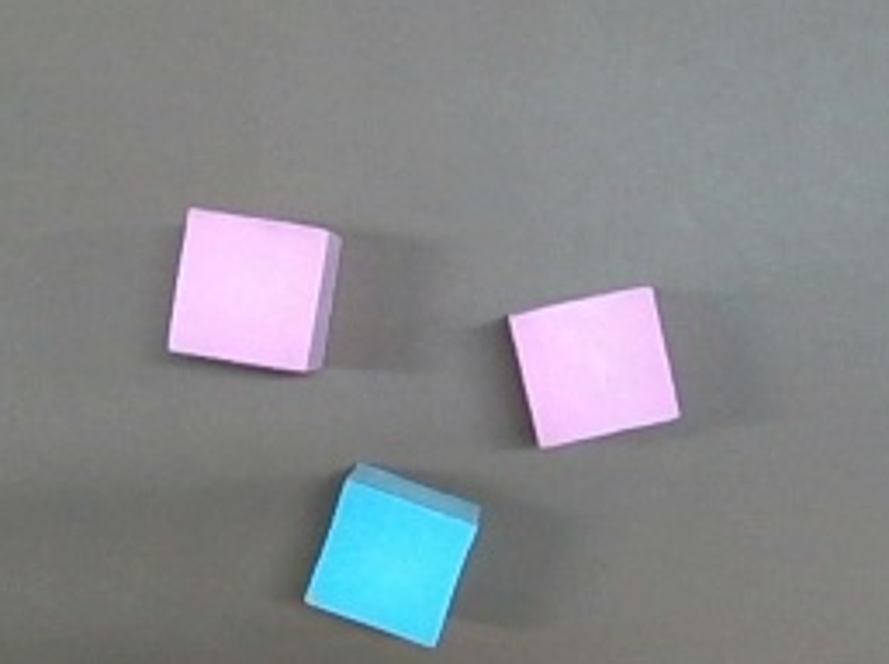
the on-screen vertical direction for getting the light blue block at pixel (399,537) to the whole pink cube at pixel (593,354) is up
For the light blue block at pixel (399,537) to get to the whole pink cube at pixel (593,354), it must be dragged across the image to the right.
